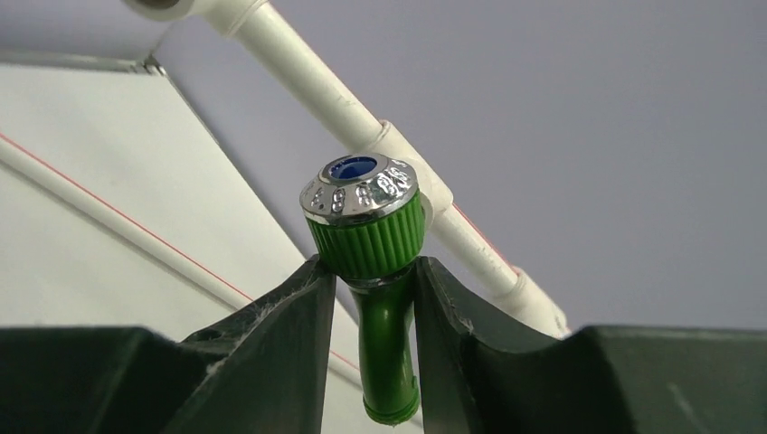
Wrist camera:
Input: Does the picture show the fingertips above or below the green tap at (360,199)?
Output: The fingertips appear below the green tap at (360,199) in the picture.
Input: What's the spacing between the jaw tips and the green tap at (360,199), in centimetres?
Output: The gap is 4.4 centimetres.
